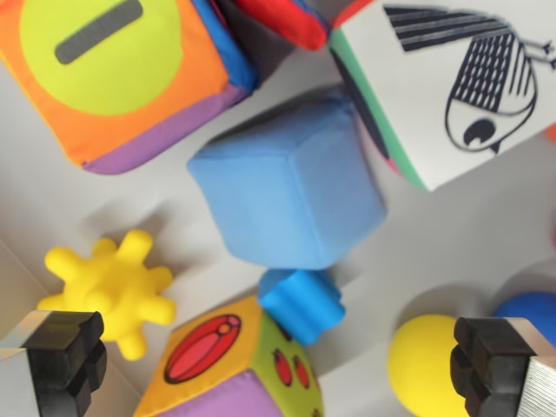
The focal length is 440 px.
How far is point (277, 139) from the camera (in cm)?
21.5
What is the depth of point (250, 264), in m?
0.28
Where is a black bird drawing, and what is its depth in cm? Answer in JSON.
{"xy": [460, 78], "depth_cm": 17.1}
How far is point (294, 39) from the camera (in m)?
0.20
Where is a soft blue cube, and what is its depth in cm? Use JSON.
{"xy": [287, 187], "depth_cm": 21.4}
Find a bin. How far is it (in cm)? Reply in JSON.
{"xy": [452, 234], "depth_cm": 27.2}
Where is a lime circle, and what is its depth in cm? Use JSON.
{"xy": [113, 69], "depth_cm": 17.4}
